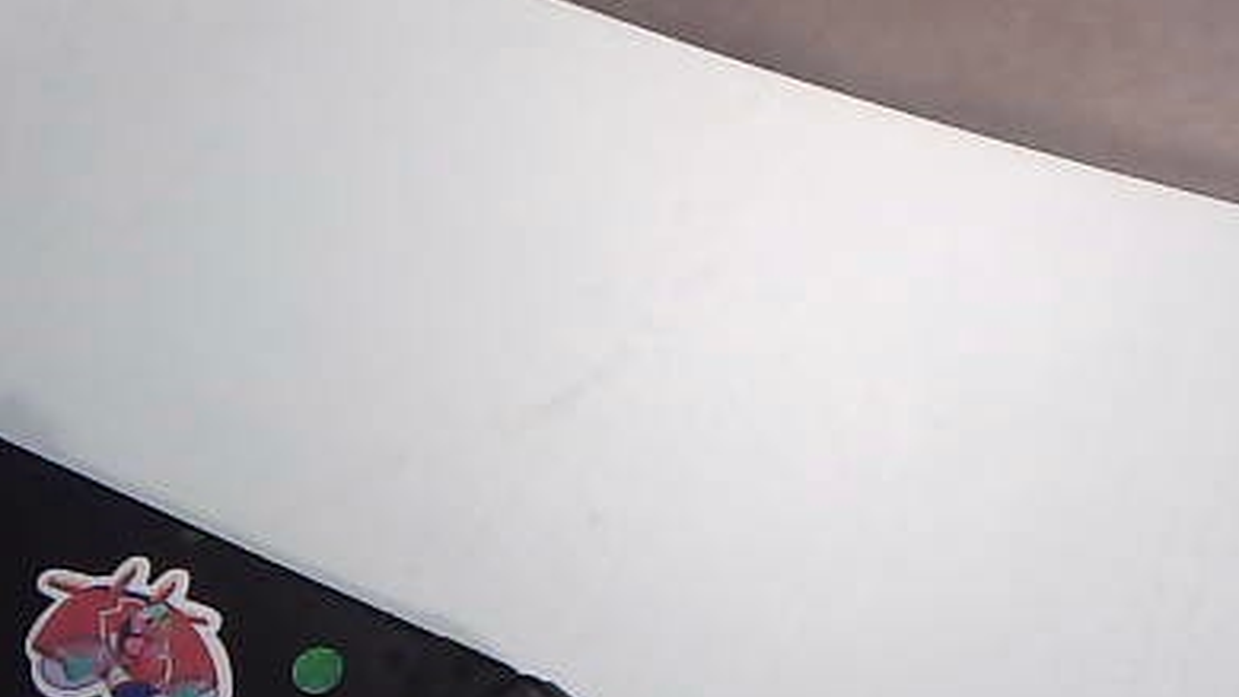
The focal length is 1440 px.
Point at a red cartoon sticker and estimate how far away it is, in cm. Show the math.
Position in the image: (125, 641)
Opposite edges: (43, 612), (229, 670)
Apparent span = sqrt((229 - 43)^2 + (670 - 612)^2) = 195 px
True span ≈ 4.2 cm
Distance from the camera = focal length * true span / apparent span = 1440 * 4.2 / 195 = 31.0 cm
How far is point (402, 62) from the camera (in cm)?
42.7
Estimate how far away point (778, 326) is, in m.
0.381
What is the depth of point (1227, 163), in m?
1.416
